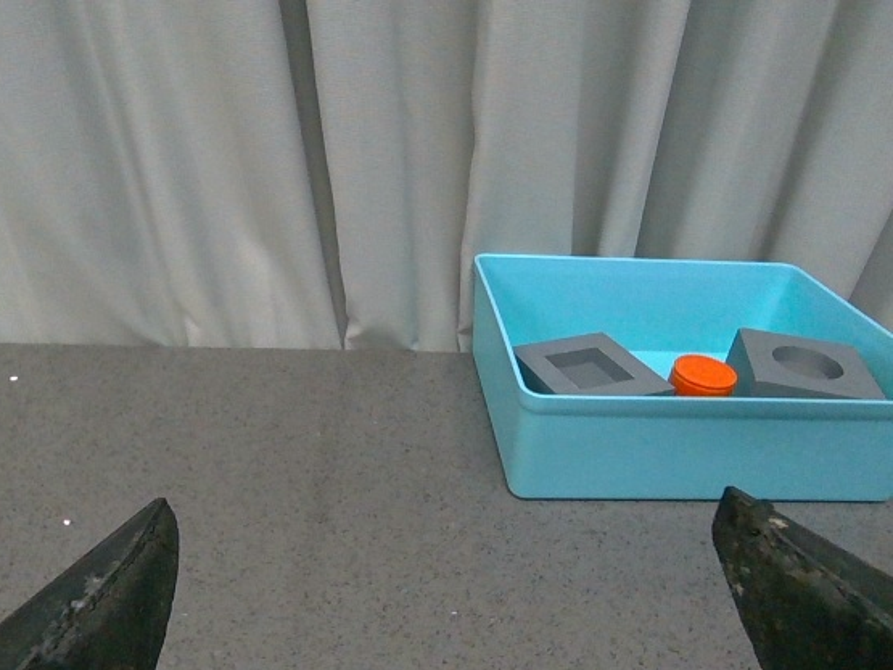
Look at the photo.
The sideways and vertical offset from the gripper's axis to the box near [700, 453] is 8.7 inches right and 7.7 inches down.
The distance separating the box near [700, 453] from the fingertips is 16.3 inches.
